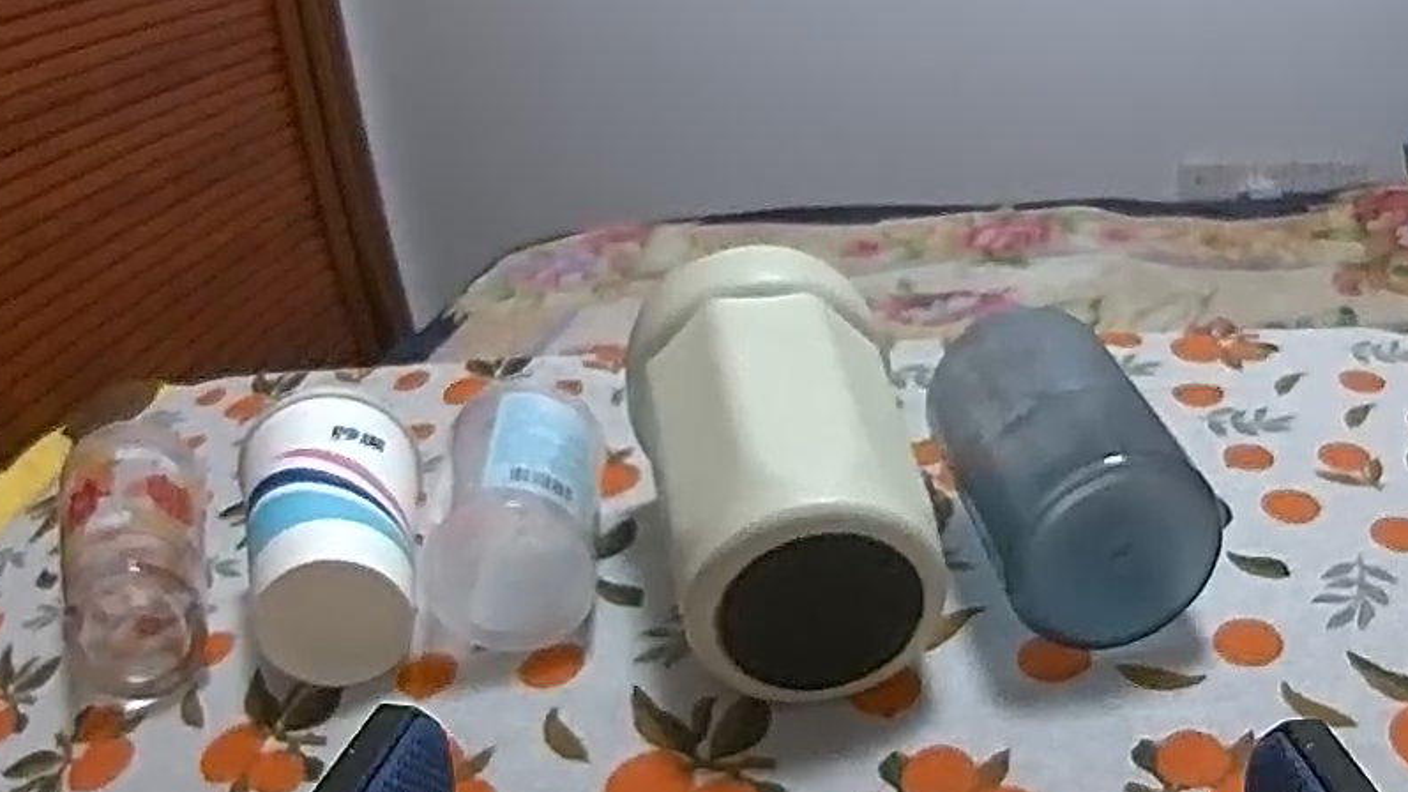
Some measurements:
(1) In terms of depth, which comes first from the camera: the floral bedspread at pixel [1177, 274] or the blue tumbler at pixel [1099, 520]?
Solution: The blue tumbler is nearer.
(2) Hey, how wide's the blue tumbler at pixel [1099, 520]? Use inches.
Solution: I'd say 2.3 in.
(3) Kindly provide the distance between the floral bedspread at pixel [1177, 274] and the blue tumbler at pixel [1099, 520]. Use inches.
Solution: Straight line: 41.2 in.
